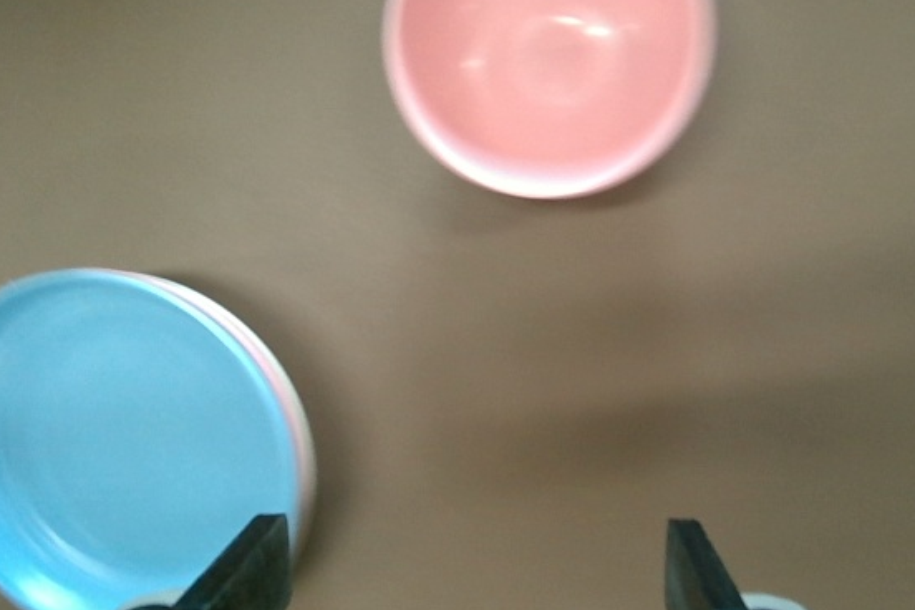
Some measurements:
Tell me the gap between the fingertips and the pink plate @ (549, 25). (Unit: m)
Approximately 0.249 metres
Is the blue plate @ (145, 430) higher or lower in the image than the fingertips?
Higher
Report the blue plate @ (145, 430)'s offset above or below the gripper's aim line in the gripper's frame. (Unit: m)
0.029 metres down
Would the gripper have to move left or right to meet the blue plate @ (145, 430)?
Left
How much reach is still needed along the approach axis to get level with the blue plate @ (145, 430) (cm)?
Approximately 17.5 centimetres
